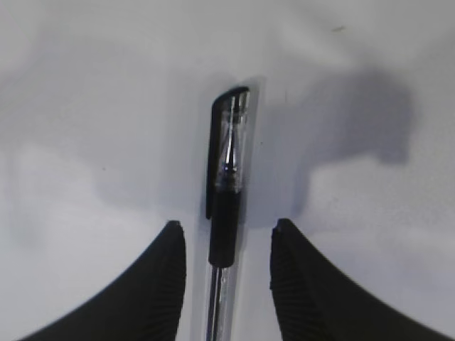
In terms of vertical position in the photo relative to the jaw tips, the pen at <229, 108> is further up.
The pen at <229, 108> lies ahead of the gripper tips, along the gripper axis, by 1.6 centimeters.
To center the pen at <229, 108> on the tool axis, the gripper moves 0.2 centimeters right and 3.9 centimeters up.
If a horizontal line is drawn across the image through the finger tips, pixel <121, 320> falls below it.
